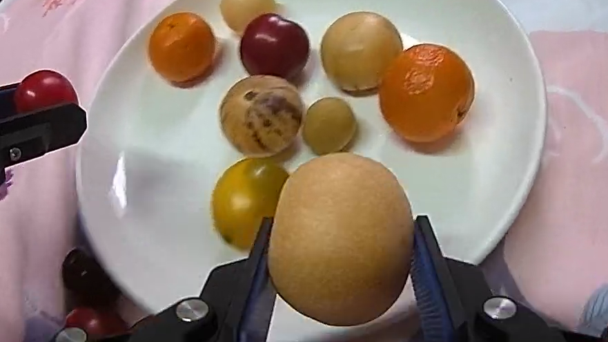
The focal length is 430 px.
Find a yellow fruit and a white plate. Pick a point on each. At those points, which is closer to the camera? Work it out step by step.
Yellow fruit: at (344, 226), depth ≈ 9.2 cm
White plate: at (152, 158), depth ≈ 22.9 cm
Comparison: 9.2 < 22.9
Closer to the camera: yellow fruit
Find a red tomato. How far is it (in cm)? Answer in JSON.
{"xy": [41, 90], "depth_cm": 14.6}
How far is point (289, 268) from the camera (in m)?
0.09
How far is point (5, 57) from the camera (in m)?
0.35
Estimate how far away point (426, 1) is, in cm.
25.6
